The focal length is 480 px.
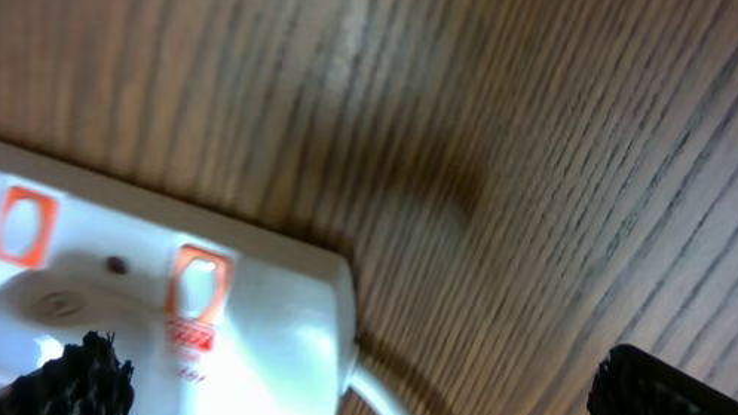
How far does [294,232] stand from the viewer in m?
0.15

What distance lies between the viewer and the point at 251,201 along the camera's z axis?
0.15 m

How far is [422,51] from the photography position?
128 mm

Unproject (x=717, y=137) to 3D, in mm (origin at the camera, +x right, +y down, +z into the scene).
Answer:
(92, -18, 124)

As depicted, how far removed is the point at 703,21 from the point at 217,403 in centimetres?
16.9

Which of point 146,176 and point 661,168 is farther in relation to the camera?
point 146,176

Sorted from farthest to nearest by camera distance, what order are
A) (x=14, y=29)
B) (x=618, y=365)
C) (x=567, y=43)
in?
1. (x=14, y=29)
2. (x=567, y=43)
3. (x=618, y=365)

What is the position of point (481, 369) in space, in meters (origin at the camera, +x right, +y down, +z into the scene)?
(0.038, 0.054, 0.161)

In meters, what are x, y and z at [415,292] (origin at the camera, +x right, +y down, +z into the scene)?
(0.015, 0.027, 0.154)

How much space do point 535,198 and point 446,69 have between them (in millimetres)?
45

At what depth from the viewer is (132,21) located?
13.7 cm

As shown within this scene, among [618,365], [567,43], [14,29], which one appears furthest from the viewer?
[14,29]

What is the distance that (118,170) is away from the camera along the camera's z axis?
0.15 meters

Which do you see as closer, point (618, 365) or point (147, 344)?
point (618, 365)

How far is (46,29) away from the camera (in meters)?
0.14

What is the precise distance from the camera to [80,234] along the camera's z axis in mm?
139

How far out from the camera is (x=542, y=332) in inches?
6.00

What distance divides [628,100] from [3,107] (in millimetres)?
189

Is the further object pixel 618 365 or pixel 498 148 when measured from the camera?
pixel 498 148

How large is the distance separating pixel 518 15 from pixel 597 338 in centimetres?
10.0

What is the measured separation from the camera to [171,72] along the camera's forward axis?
0.14 m

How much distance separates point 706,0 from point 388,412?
0.463 feet
